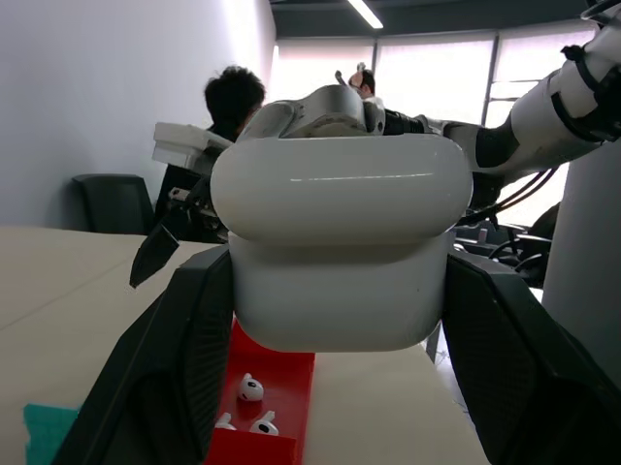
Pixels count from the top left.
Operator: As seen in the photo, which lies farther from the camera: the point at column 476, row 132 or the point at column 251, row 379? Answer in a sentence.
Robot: In terms of distance to the camera, between the point at column 476, row 132 and the point at column 251, row 379 the larger belongs to the point at column 476, row 132.
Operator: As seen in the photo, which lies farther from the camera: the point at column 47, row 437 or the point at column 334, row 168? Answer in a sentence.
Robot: In terms of distance to the camera, between the point at column 47, row 437 and the point at column 334, row 168 the larger belongs to the point at column 47, row 437.
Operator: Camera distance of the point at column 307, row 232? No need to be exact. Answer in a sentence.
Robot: The point at column 307, row 232 lies at roughly 3 inches from the camera.
